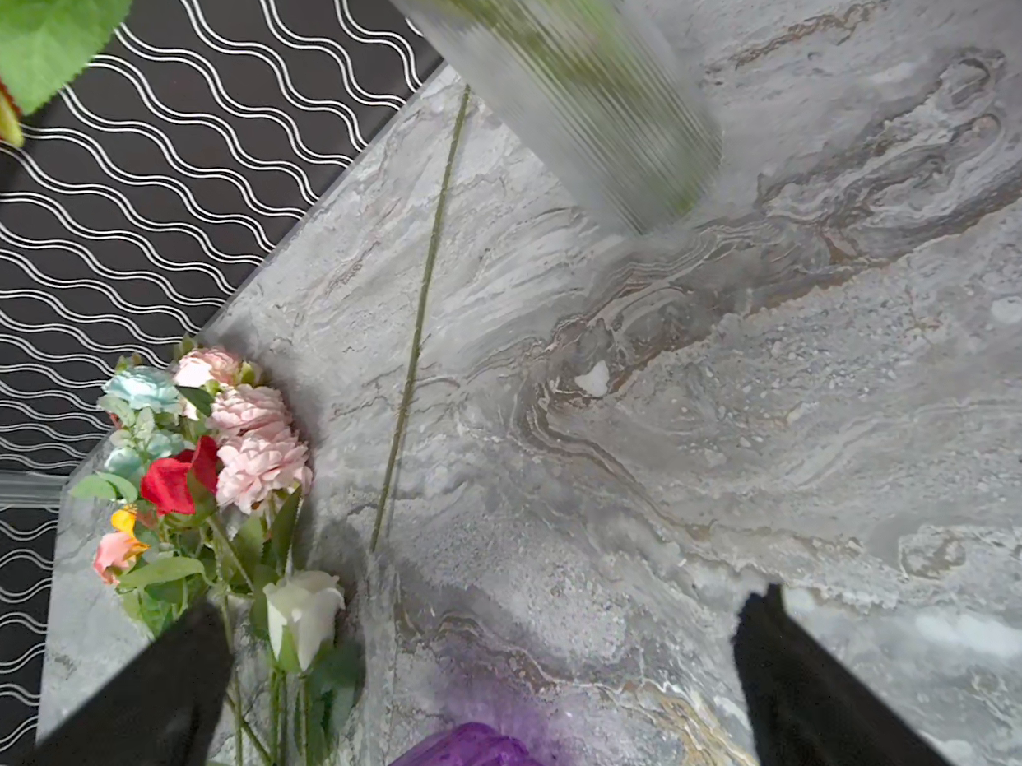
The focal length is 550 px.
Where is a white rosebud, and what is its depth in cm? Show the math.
Location: (304, 601)
Edge pixels: (268, 625), (334, 616)
Apparent size = √((334 - 268)² + (625 - 616)²) = 67 px
True size ≈ 4.2 cm
Distance = focal length × true size / apparent size = 550 × 4.2 / 67 = 34.5 cm
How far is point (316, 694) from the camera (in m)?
0.363
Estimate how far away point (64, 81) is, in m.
0.155
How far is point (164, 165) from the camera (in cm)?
53.0
